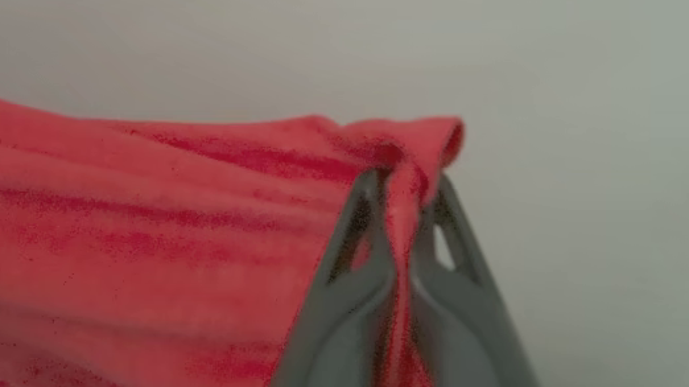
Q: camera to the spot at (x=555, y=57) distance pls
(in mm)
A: 240
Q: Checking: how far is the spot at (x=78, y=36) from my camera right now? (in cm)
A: 27.2
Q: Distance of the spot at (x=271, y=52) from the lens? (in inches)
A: 10.3
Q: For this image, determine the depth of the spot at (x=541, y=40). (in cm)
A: 23.7
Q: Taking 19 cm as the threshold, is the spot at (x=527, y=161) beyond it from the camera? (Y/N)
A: Y
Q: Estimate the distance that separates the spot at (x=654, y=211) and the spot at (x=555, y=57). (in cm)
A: 9.4
